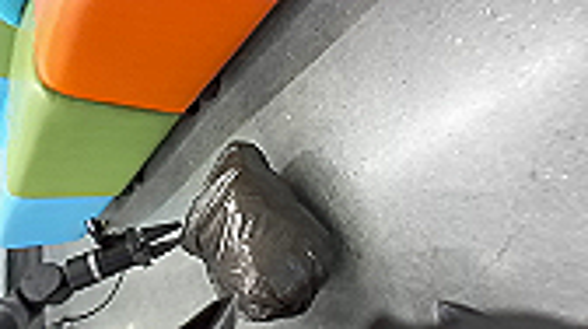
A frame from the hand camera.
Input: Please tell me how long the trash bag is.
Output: 289 mm
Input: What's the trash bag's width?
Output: 197 mm
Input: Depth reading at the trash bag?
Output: 521 mm
